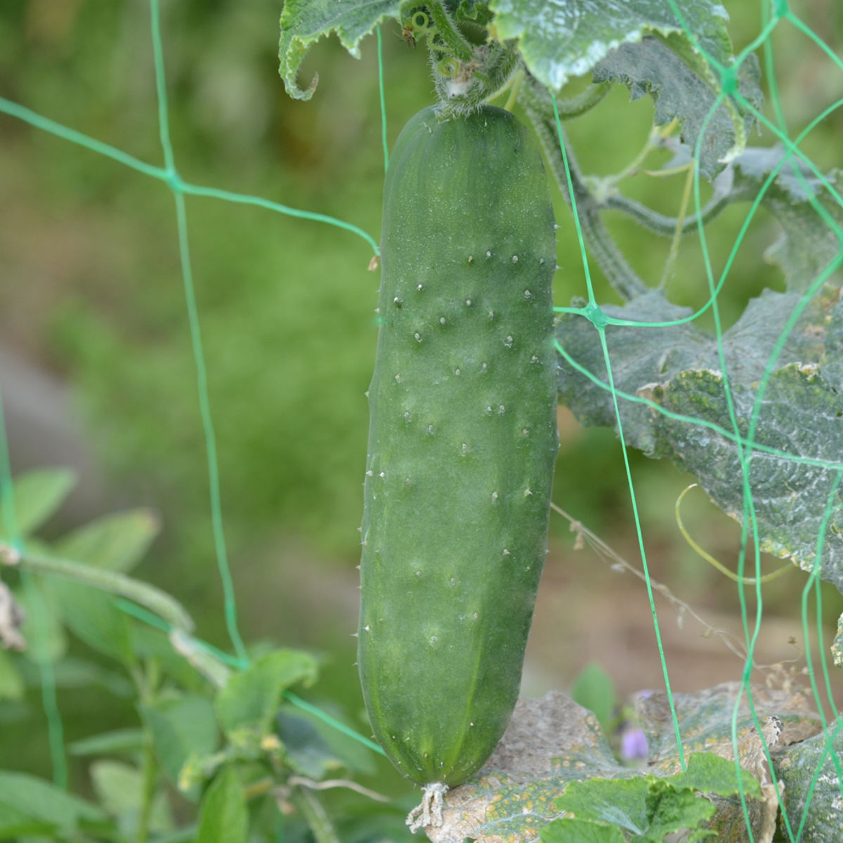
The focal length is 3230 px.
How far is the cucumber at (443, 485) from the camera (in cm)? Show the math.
Edges: (486, 105), (443, 785)
True size: about 16.7 cm
Size in the image = sqrt((486 - 443)^2 + (785 - 105)^2) = 681 px
Depth = focal length * true size / size in the image = 3230 * 16.7 / 681 = 79.2 cm
